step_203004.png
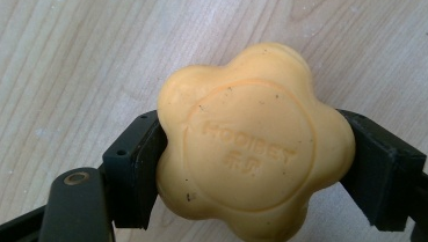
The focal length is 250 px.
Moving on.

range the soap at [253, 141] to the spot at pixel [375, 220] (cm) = 4.1
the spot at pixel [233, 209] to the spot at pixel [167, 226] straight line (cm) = 6.8
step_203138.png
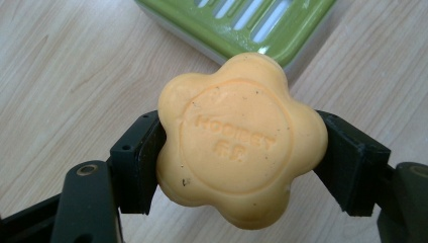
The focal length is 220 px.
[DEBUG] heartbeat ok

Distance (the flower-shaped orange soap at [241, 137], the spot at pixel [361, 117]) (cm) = 11.4
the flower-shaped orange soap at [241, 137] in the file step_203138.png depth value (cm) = 6.4
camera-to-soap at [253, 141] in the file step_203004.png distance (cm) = 6.3
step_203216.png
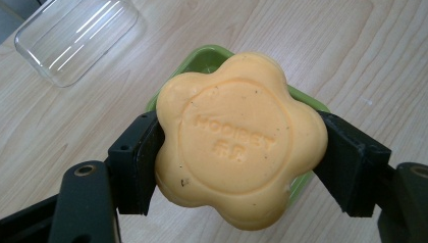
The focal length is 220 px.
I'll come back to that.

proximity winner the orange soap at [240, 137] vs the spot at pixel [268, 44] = orange soap at [240, 137]
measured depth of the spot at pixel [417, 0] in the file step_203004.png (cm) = 9.5
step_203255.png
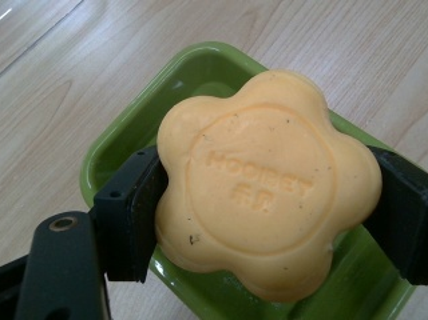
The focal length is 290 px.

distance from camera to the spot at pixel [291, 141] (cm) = 6.3
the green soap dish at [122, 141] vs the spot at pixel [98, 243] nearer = spot at pixel [98, 243]
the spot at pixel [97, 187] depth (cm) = 12.1
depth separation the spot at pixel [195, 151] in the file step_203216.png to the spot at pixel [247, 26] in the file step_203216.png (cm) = 16.6
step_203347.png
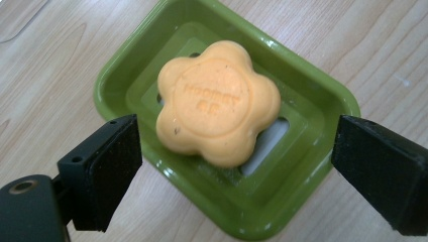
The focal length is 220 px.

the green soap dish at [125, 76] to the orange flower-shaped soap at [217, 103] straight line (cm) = 6.6
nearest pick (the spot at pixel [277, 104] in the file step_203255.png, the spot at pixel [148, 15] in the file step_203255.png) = spot at pixel [277, 104] in the file step_203255.png
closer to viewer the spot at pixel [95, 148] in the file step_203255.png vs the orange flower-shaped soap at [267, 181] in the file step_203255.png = orange flower-shaped soap at [267, 181] in the file step_203255.png
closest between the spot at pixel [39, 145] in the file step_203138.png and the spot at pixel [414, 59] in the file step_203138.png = spot at pixel [414, 59] in the file step_203138.png
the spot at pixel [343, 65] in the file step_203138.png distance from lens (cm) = 14.5
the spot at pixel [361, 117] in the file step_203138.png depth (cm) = 13.9
